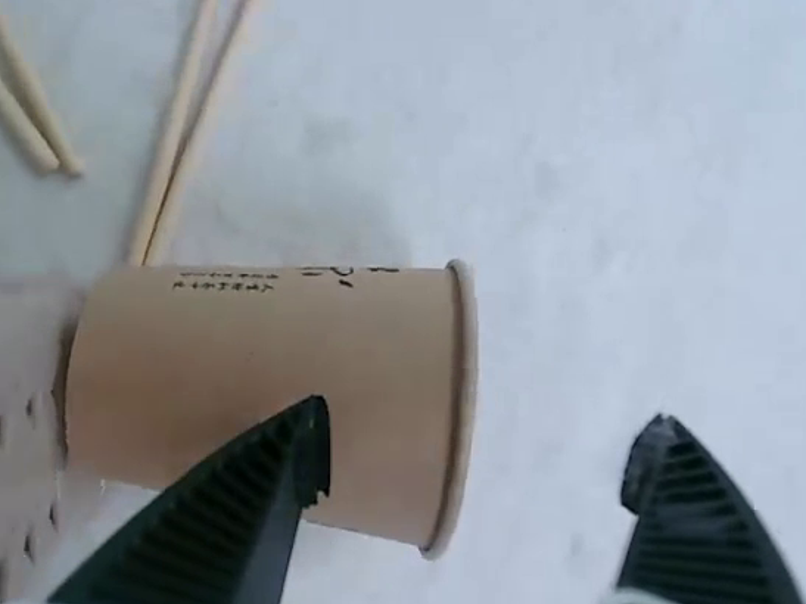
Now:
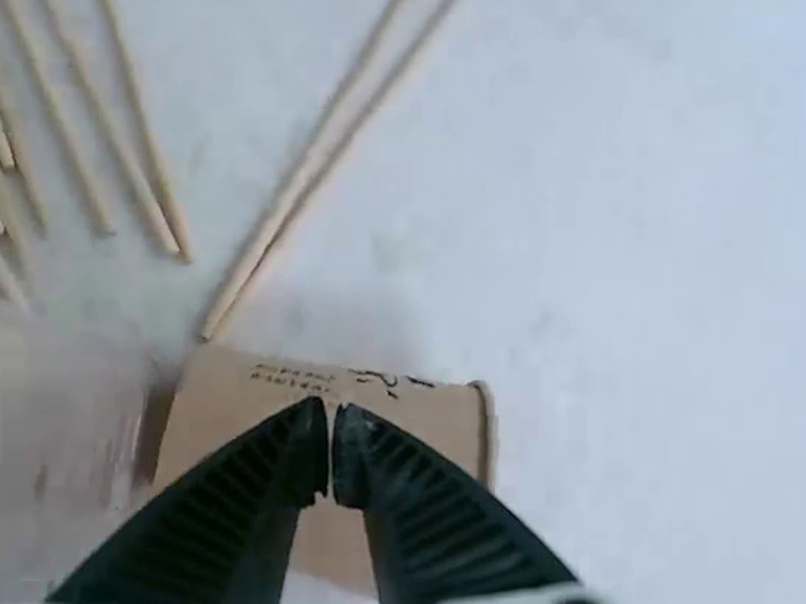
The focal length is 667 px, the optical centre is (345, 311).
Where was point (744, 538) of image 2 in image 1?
[804, 417]
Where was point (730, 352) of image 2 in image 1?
[772, 203]
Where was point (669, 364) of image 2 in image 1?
[698, 228]
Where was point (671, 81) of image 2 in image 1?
out of view
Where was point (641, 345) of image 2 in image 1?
[661, 210]
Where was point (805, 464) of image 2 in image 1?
out of view
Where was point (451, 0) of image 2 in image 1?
out of view
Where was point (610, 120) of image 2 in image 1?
out of view
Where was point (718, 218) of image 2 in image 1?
[744, 40]
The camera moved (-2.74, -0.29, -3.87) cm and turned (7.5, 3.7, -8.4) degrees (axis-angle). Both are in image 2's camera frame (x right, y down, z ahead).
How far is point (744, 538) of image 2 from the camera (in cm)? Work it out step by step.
Same point in image 1: (804, 417)
Lens distortion: small
Corrected for the turn = (804, 417) rotated by (-7.5, -3.7, 8.4) degrees = (732, 566)
Disparity in y = 566 − 538 = 28 px
Pixels from centre = 566 − 311 = 255 px
Depth = (focal length × move down − pixels from centre × move ahead) ÷ disparity = (667 × (-0.29) − 255 × (-3.87)) ÷ 28 = (-193.43 − (-986.85)) ÷ 28 = 793.42 ÷ 28 = 28.3 cm
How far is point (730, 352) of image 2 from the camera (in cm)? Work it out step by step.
Same point in image 1: (772, 203)
Lens distortion: small
Corrected for the turn = (772, 203) rotated by (-7.5, -3.7, 8.4) degrees = (716, 351)
Disparity in x = 716 − 730 = -14 px
Pixels from centre = 716 − 345 = 371 px
Depth = (focal length × move right − pixels from centre × move ahead) ÷ disparity = (667 × (-2.74) − 371 × (-3.87)) ÷ (-14) = (-1827.58 − (-1435.77)) ÷ (-14) = -391.81 ÷ (-14) = 28.0 cm
